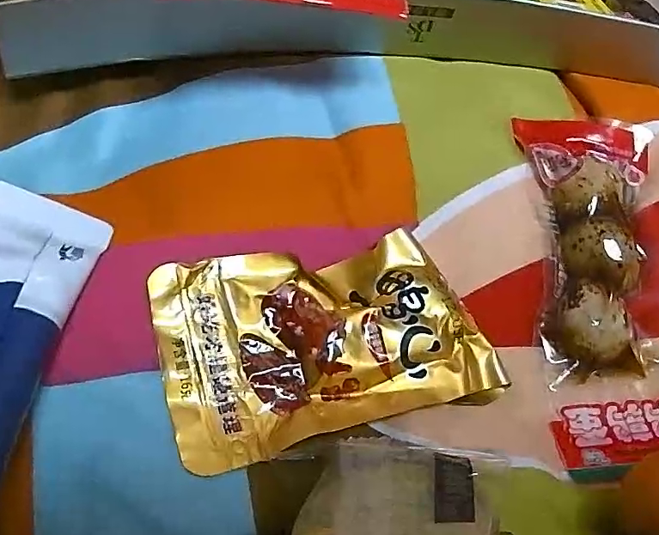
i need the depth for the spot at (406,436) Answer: Roughly 18.3cm.
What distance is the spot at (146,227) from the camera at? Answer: Roughly 20.1cm.
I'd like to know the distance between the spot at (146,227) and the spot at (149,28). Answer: Roughly 8.5cm.
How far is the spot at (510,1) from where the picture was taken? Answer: Roughly 23.4cm.
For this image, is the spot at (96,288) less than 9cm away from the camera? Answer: No.
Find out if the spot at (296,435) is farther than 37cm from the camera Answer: No.
